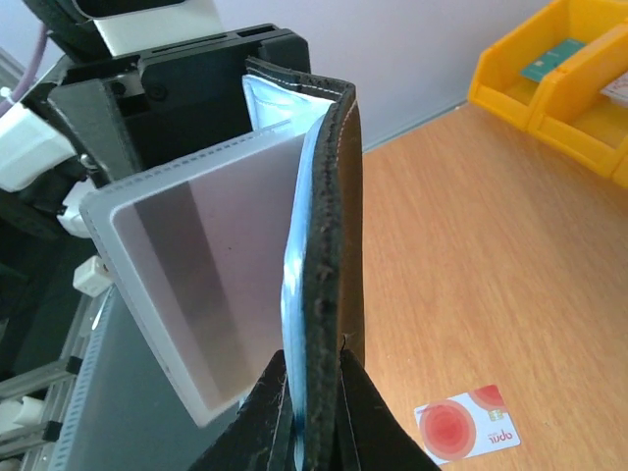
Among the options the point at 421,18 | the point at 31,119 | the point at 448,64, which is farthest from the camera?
the point at 448,64

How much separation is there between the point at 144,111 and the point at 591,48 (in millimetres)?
509

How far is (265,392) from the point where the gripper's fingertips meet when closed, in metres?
0.028

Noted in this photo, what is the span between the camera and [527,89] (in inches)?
21.77

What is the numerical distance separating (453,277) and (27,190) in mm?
489

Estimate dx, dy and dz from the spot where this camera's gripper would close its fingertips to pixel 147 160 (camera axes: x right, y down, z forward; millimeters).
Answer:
(-69, -64, 66)

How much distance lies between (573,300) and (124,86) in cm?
42.2

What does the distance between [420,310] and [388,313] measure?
0.131ft

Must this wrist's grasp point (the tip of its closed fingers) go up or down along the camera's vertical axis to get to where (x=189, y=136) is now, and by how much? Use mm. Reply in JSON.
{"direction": "up", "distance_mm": 75}

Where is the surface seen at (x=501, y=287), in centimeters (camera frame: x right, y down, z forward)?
(20.9, 6.0, 42.1)

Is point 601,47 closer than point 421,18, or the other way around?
point 601,47

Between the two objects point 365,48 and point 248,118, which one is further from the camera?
point 365,48

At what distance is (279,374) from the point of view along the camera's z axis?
0.076 m

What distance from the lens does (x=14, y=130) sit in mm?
309

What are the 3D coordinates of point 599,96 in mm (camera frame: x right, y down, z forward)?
(358, -169, 474)

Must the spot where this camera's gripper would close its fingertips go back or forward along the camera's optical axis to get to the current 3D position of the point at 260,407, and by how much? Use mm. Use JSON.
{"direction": "back", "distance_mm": 31}

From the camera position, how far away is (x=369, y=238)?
55.2cm

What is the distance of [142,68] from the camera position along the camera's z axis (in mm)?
146

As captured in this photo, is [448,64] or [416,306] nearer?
[416,306]

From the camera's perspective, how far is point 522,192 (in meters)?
0.471

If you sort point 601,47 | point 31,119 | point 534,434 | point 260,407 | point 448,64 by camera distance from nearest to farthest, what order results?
point 260,407, point 31,119, point 534,434, point 601,47, point 448,64

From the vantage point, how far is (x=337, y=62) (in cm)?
61.8

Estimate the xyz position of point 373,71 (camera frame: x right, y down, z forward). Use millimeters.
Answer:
(102, -266, 633)

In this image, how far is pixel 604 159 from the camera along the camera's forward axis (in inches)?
15.78

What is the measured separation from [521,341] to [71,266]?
10.618ft

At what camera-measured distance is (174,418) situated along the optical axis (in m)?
0.544

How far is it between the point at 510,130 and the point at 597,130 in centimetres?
10.0
